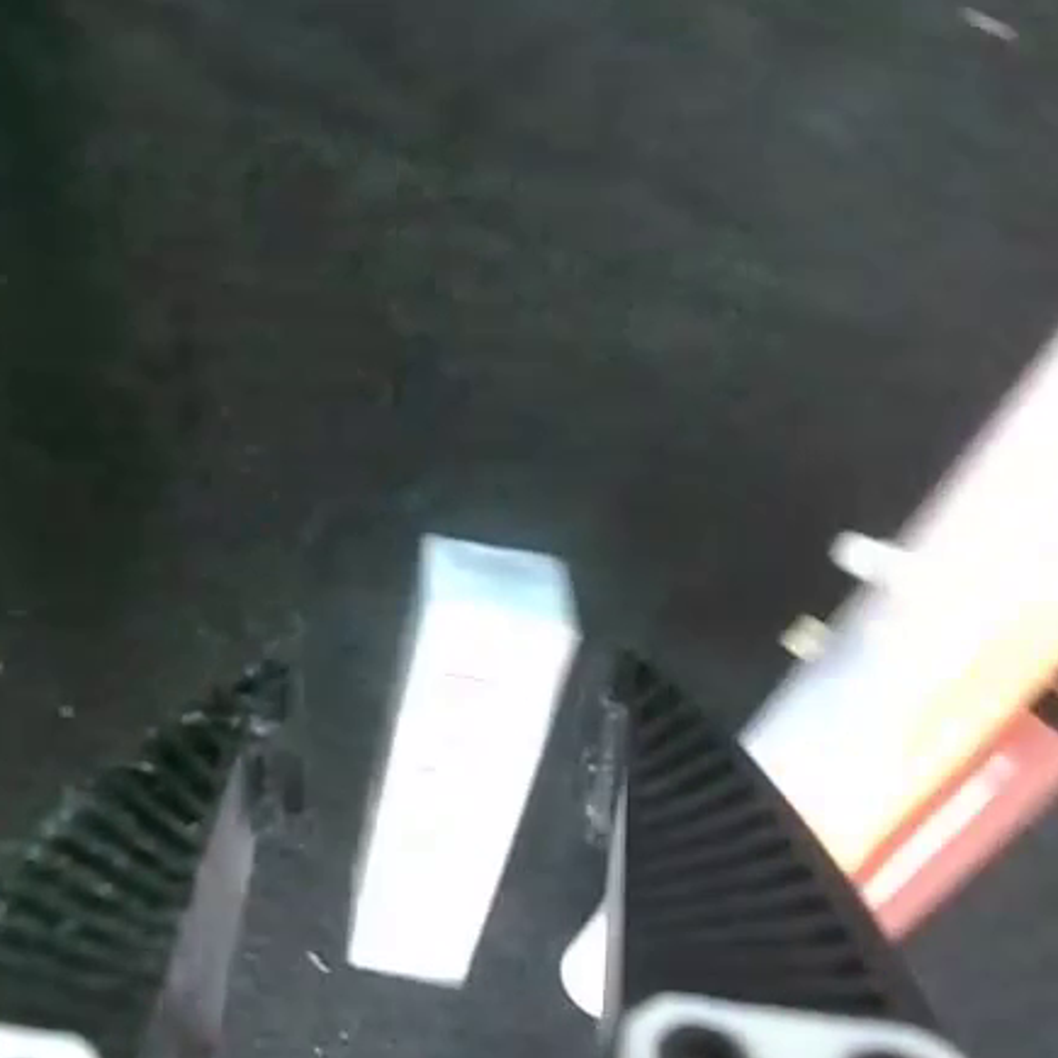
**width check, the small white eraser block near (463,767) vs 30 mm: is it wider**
No.

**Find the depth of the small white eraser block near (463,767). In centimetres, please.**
13.6 cm.

